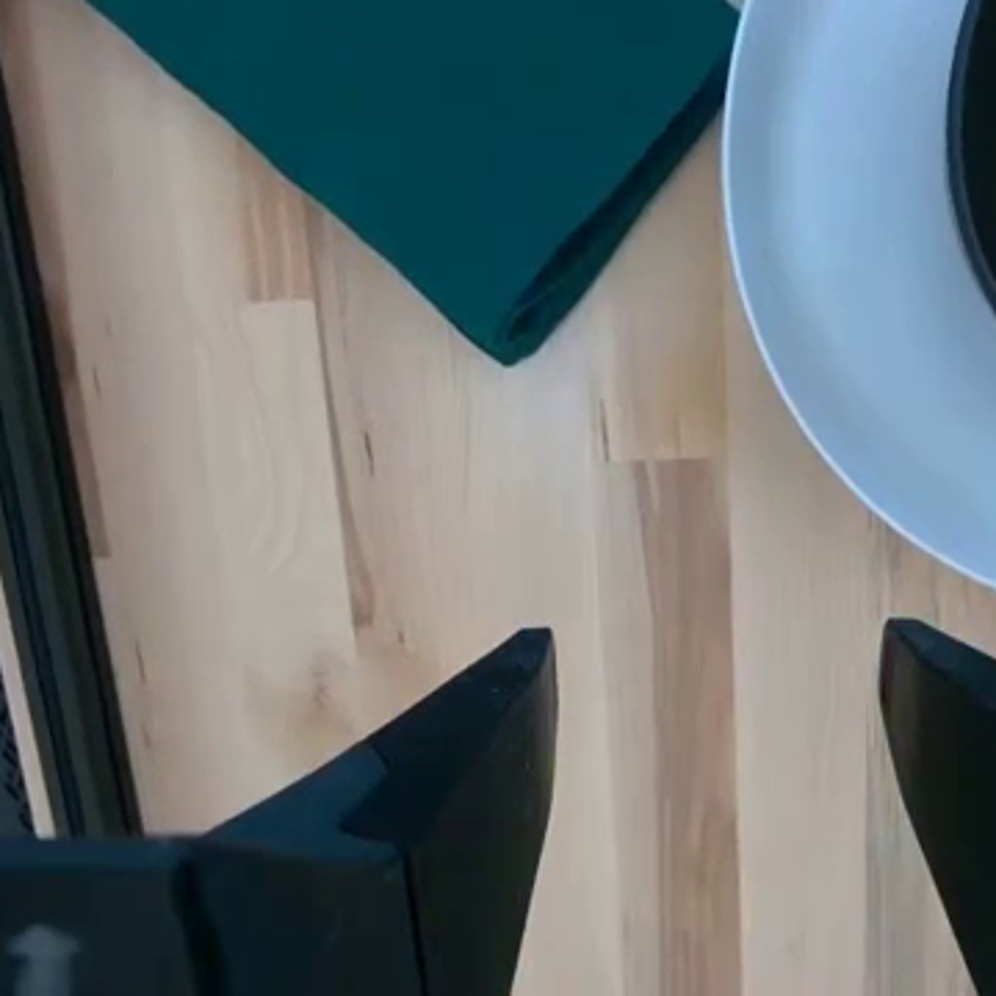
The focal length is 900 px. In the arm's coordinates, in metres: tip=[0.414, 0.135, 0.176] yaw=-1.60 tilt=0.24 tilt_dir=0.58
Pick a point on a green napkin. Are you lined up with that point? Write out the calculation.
Green napkin: at (485, 123)
Where the gripper would land: (742, 482)
Error right in the picture ≈ -0.073 m
Error up in the picture ≈ 0.105 m
Picture right, in the arm's axes = (cos(yaw), sin(yaw)) = (cos(-1.60), sin(-1.60)) = (-0.029, -1.000)
Picture up, in the arm's axes = (-sin(yaw), cos(yaw)) = (1.000, -0.029)
Move = error right · picture right + error up · picture up = -0.073 · (-0.029, -1.000) + 0.105 · (1.000, -0.029) = (0.107, 0.070) m
Goal = tip + move = (0.414, 0.135) + (0.107, 0.070) = (0.521, 0.205) m
Distance to move = √(0.107² + 0.070²) = 0.128 m
Lined up (within 0.02 m)? 0.128 ≥ 0.02, so no
